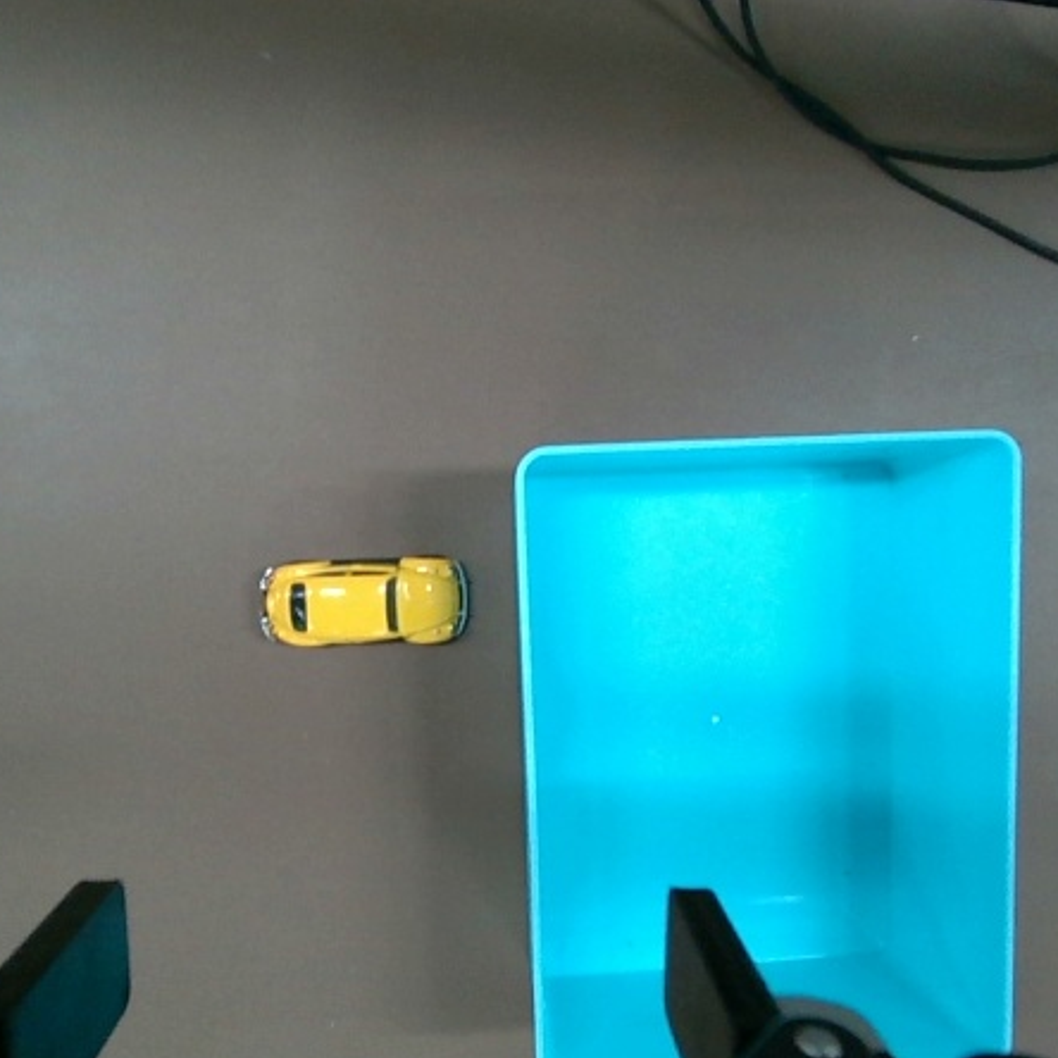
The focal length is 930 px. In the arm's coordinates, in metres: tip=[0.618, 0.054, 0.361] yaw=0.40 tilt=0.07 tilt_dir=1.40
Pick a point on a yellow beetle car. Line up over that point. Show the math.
Yellow beetle car: at (382, 599)
Where the gripper would land: (415, 644)
Gap right in the picture ≈ -0.017 m
Gap up in the picture ≈ 0.029 m
Picture right, in the arm's axes = (cos(yaw), sin(yaw)) = (cos(0.40), sin(0.40)) = (0.921, 0.389)
Picture up, in the arm's axes = (-sin(yaw), cos(yaw)) = (-0.389, 0.921)
Move = gap right · picture right + gap up · picture up = -0.017 · (0.921, 0.389) + 0.029 · (-0.389, 0.921) = (-0.027, 0.020) m
New position = tip + move = (0.618, 0.054) + (-0.027, 0.020) = (0.591, 0.074) m
Length of the move = √((-0.027)² + 0.020²) = 0.034 m
Lined up before moving (within 0.02 m)? 0.034 ≥ 0.02, so no
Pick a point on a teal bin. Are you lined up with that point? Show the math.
Teal bin: at (770, 623)
Where the gripper would land: (415, 644)
Gap right in the picture ≈ 0.206 m
Gap up in the picture ≈ 0.009 m
Picture right, in the arm's axes = (cos(yaw), sin(yaw)) = (cos(0.40), sin(0.40)) = (0.921, 0.389)
Picture up, in the arm's axes = (-sin(yaw), cos(yaw)) = (-0.389, 0.921)
Move = gap right · picture right + gap up · picture up = 0.206 · (0.921, 0.389) + 0.009 · (-0.389, 0.921) = (0.186, 0.088) m
New position = tip + move = (0.618, 0.054) + (0.186, 0.088) = (0.804, 0.142) m
Length of the move = √(0.186² + 0.088²) = 0.206 m
Lined up (within 0.02 m)? 0.206 ≥ 0.02, so no
